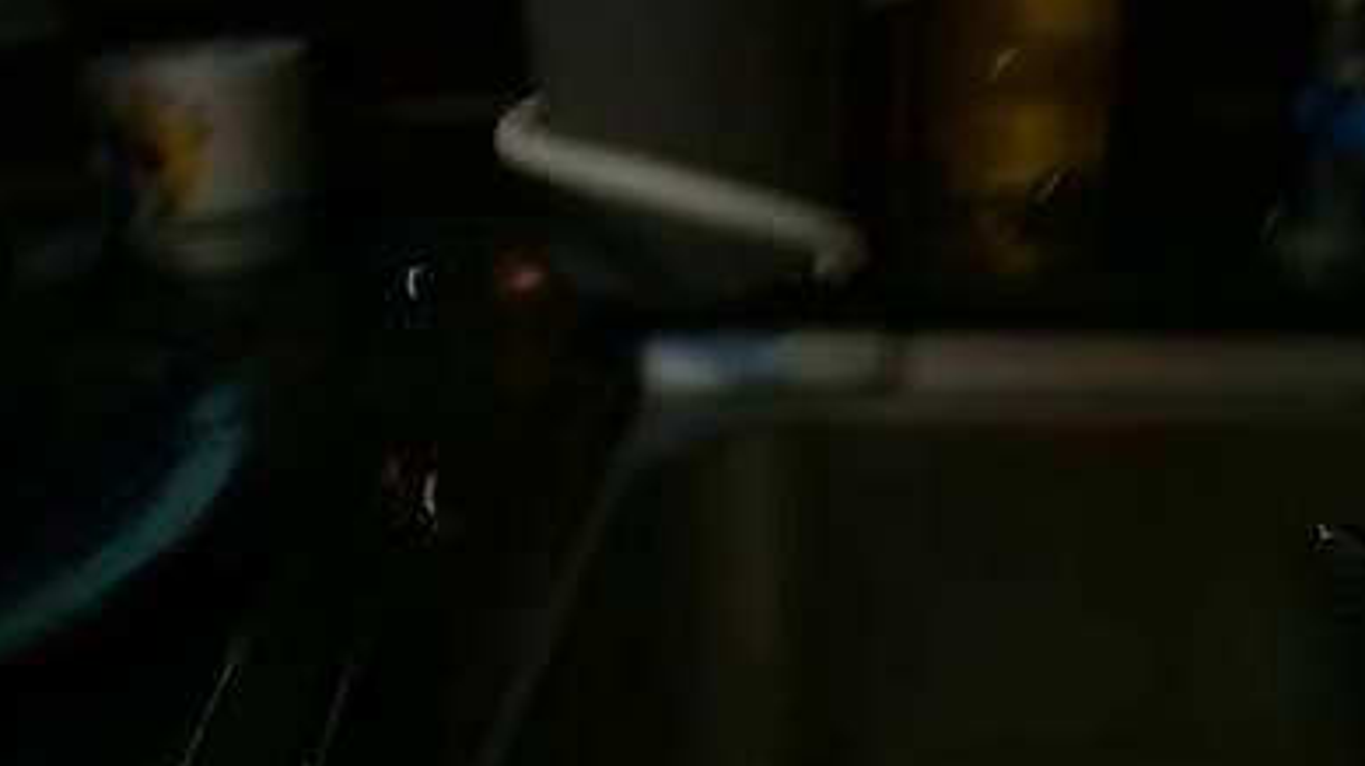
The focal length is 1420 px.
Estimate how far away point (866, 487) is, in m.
0.481
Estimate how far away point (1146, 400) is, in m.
0.477
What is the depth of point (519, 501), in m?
0.362
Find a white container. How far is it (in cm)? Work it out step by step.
Location: (208, 113)
Edges: (196, 44), (206, 271)
Span in pixels = sqrt((206 - 196)**2 + (271 - 44)**2) = 227 px
Actual span ~ 8.5 cm
Distance = focal length * actual span / span in pixels = 1420 * 8.5 / 227 = 53.2 cm
